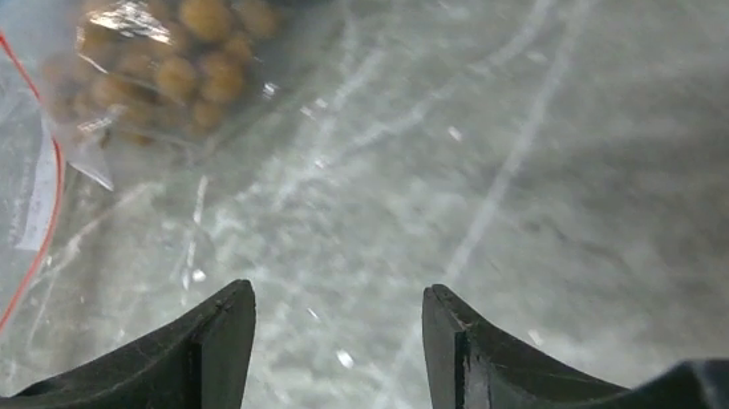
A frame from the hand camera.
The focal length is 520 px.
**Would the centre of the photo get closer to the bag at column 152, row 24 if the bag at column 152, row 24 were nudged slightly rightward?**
Yes

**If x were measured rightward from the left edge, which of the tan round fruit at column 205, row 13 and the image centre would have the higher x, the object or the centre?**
The centre

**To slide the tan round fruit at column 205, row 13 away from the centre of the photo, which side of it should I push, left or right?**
Right

